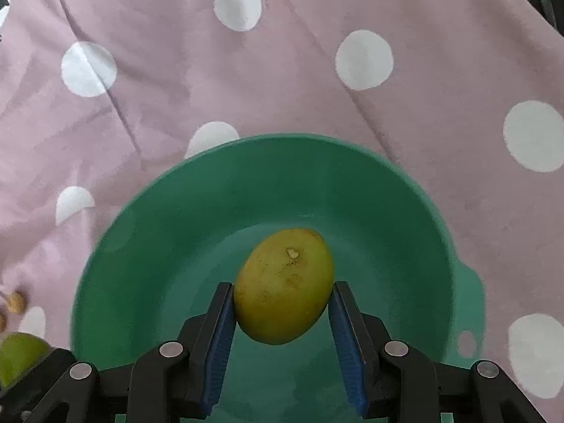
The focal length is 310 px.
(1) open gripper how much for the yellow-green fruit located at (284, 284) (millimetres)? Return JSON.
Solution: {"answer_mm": 33}
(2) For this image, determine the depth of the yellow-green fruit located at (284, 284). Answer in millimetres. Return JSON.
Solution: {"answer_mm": 103}
